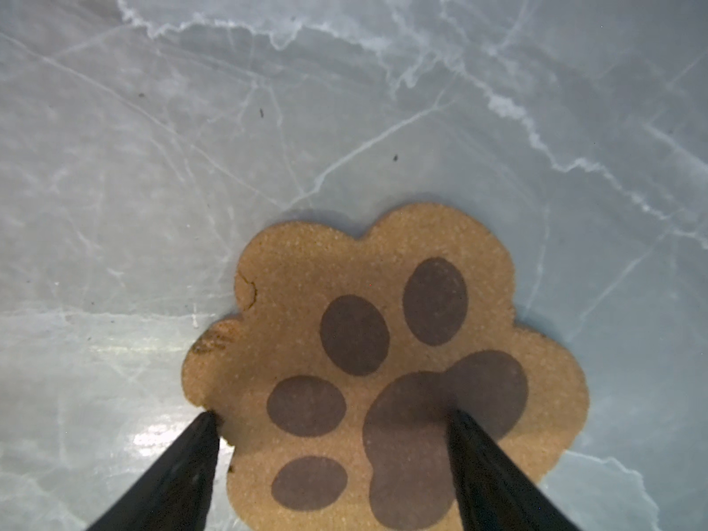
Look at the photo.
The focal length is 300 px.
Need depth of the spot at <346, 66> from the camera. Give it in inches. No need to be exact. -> approximately 3 in
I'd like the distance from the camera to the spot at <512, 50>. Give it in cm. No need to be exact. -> approximately 9 cm
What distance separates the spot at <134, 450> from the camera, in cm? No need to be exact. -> approximately 10 cm
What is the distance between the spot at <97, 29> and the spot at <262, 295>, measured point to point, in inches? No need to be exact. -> approximately 3 in
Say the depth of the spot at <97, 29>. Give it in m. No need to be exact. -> approximately 0.08 m
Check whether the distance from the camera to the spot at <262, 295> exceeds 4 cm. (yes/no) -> yes
